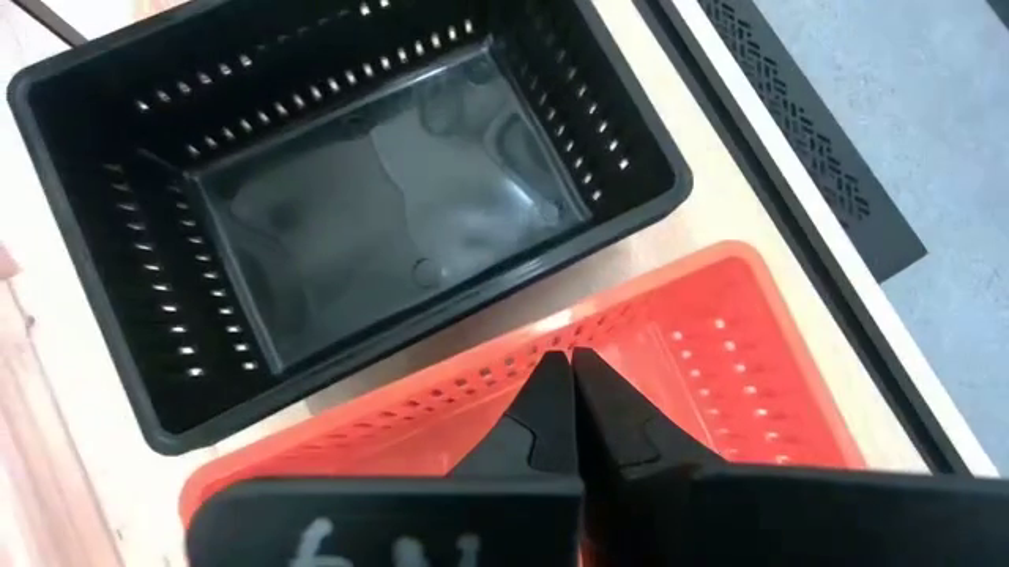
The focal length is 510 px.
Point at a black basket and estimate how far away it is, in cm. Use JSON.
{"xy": [327, 166], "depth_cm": 20.6}
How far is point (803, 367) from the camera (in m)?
0.130
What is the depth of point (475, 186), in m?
0.205
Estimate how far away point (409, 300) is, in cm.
19.6
